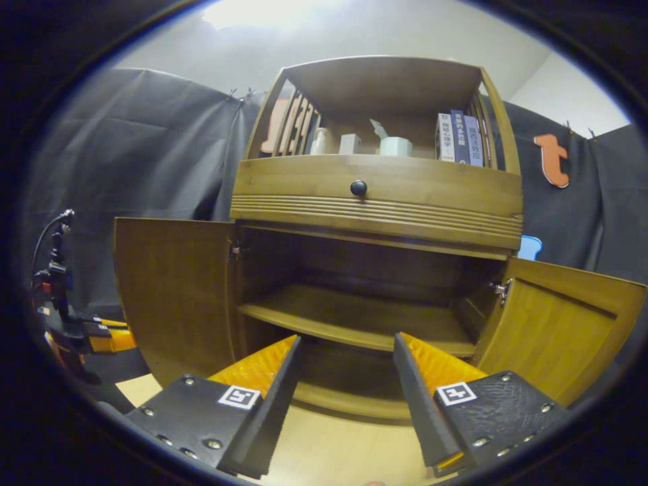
Input: Estimate depth: pixel 237,156.
A) 37 in B) 12 in C) 7 in D) 21 in
Output: A
Input: Would you say pixel 433,276 sits under 20 in away from the camera?
A) No B) Yes
Output: A
Input: Distance of pixel 476,250 from the lens?
A) 11 in B) 19 in C) 33 in
Output: A
Input: what is distance of pixel 204,188 to the camera
A) 35 in B) 19 in
Output: A
Input: Seen from the camera, which is farther off, pixel 262,373 or pixel 237,254?
A) pixel 237,254 B) pixel 262,373
Output: A
Input: Estimate depth: pixel 450,362.
A) 3 in B) 2 in
Output: A
